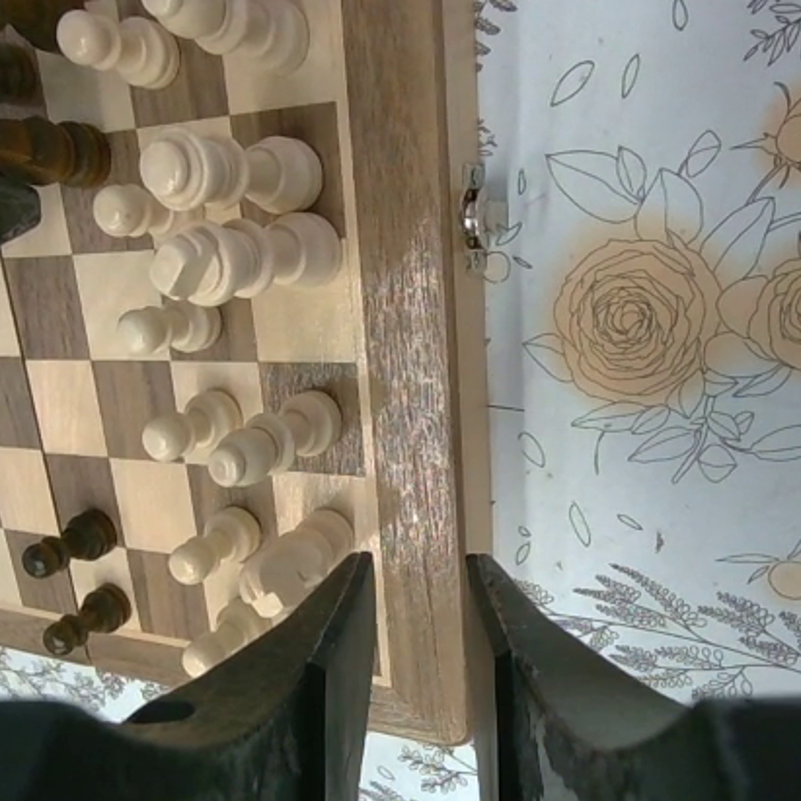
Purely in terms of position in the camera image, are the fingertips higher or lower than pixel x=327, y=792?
Higher
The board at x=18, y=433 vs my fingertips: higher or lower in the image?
Higher
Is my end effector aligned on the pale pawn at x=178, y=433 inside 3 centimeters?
No
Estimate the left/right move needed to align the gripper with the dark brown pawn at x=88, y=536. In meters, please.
Left by 0.105 meters
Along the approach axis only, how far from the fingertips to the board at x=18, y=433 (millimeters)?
92 millimeters
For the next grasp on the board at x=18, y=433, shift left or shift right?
Left
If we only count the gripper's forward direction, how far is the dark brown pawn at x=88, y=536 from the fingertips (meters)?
0.061 meters
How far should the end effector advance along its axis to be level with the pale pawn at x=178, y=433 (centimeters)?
5.3 centimeters
